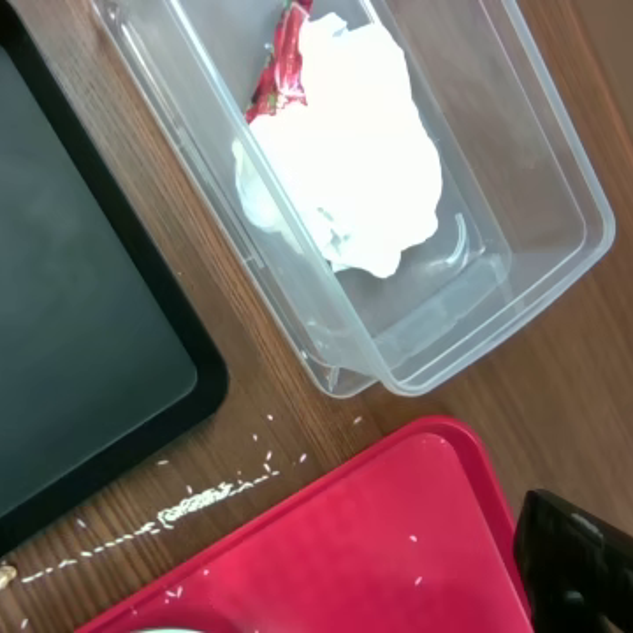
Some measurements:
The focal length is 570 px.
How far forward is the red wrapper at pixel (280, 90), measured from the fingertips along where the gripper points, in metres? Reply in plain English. Projected onto the approach axis, the distance from the fingertips to the red wrapper at pixel (280, 90) comes to 0.317 metres.
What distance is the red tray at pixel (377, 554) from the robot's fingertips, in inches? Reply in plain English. The gap from the gripper tips to the red tray at pixel (377, 554) is around 13.8 inches.
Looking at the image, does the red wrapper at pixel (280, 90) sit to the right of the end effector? Yes
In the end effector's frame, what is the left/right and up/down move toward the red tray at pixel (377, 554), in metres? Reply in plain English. Aligning the claw with the red tray at pixel (377, 554) in the gripper frame takes 0.096 metres right and 0.258 metres down.
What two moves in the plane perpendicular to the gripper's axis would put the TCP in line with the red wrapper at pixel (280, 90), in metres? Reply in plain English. The alignment correction needed for the red wrapper at pixel (280, 90) in the tool frame is 0.024 metres right and 0.043 metres up.
